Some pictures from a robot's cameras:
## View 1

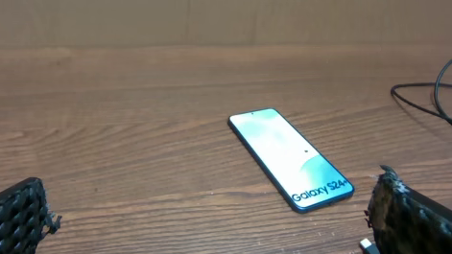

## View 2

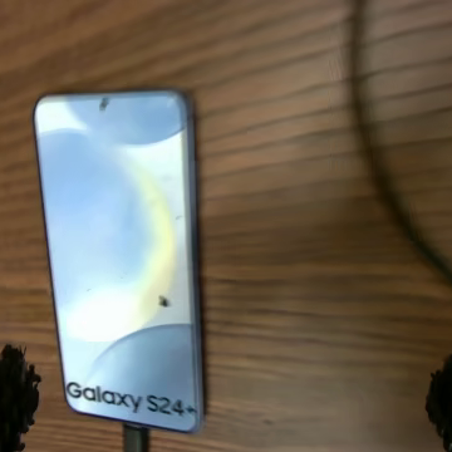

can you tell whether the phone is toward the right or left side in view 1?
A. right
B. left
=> A
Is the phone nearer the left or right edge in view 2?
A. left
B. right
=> A
